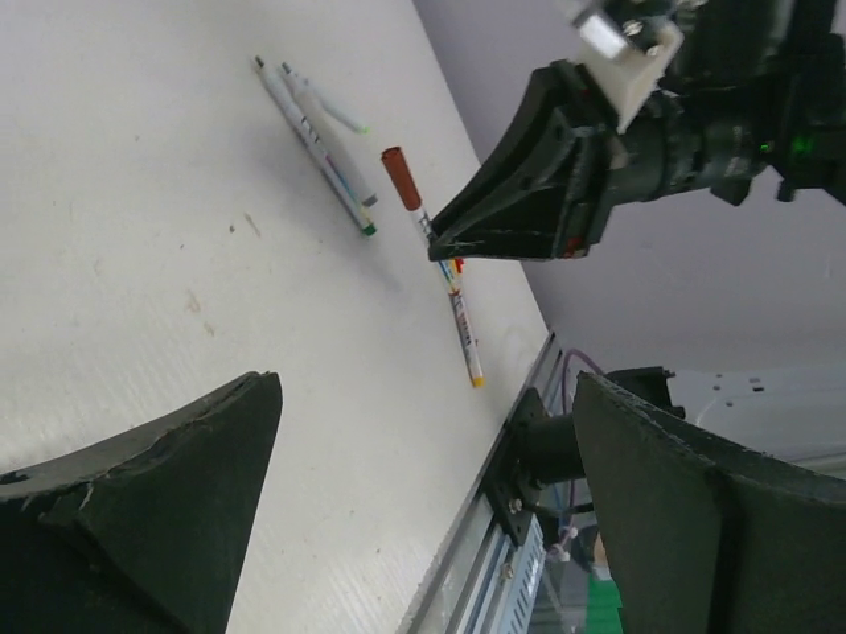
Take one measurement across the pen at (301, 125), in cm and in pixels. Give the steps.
Real span ≈ 13.5 cm
Edge pixels: (256, 57), (372, 234)
Span in pixels = √((372 − 256)² + (234 − 57)²) = 212 px
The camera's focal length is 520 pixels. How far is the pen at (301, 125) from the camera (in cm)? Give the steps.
Depth = focal length × real span / span in pixels = 520 × 13.5 / 212 = 33.1 cm
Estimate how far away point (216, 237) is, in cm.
25.6
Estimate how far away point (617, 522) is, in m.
0.113
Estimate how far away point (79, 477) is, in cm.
7.4
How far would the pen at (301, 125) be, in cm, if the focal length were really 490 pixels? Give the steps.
Depth = focal length × real span / span in pixels = 490 × 13.5 / 212 = 31.2 cm
